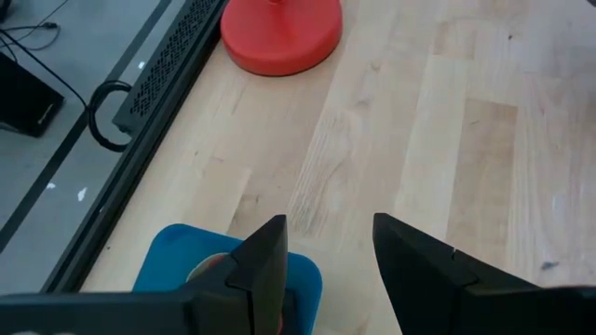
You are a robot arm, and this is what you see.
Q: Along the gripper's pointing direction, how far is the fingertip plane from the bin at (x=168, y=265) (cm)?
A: 9.2cm
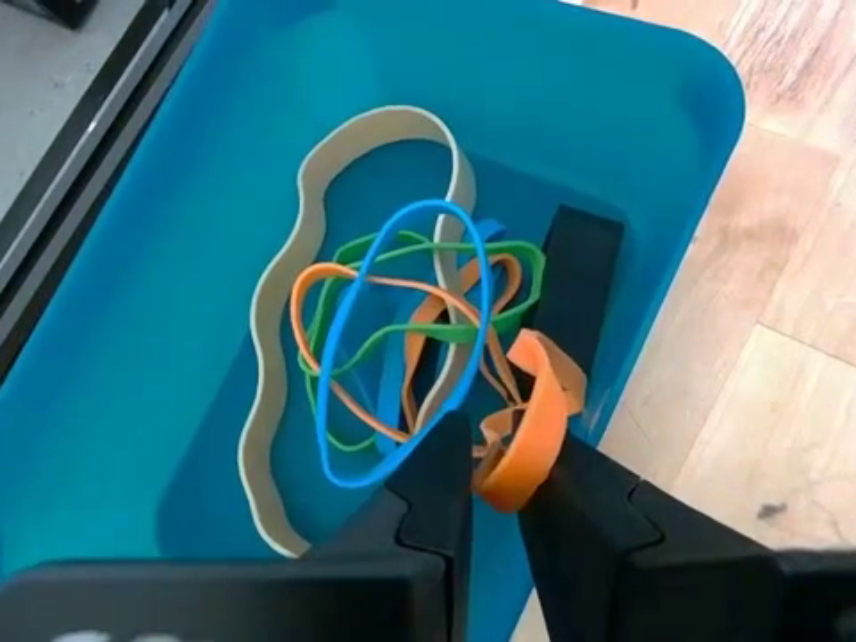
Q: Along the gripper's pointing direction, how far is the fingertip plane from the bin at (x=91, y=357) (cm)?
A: 4.9cm
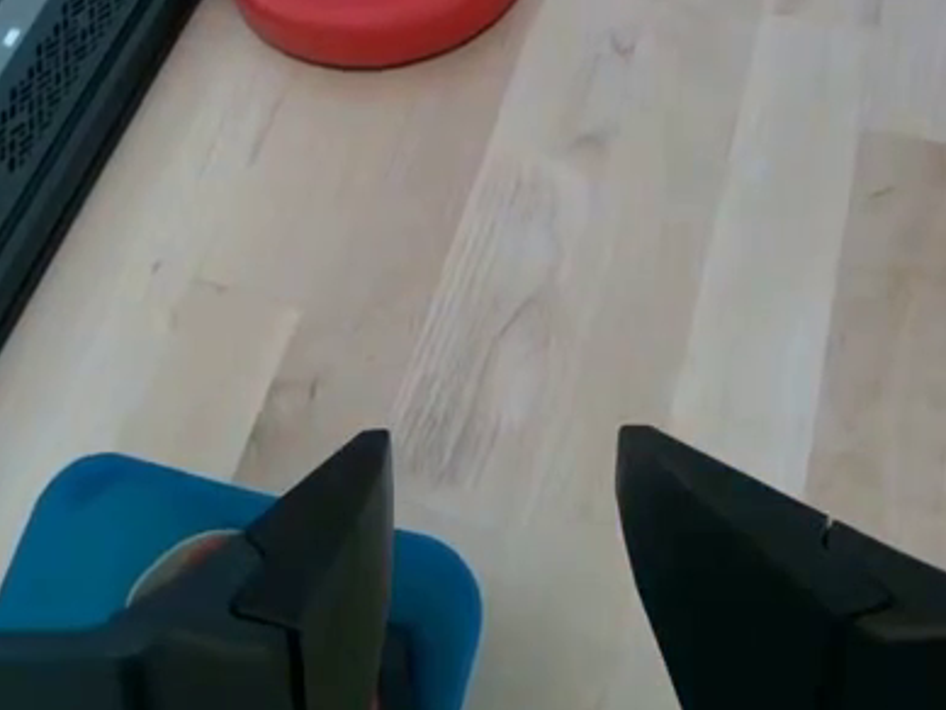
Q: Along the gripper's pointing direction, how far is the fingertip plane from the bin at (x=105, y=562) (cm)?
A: 9.6cm
